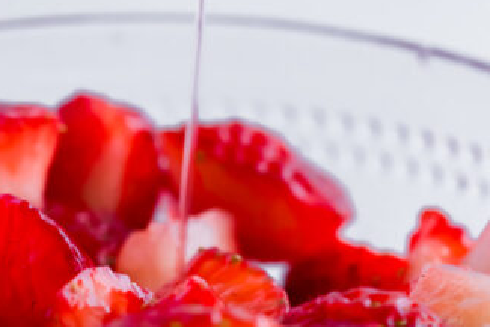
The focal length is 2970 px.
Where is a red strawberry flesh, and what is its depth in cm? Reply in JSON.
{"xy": [263, 190], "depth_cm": 35.8}
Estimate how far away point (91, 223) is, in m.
0.356
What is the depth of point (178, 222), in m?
0.351
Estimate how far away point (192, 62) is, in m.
0.371
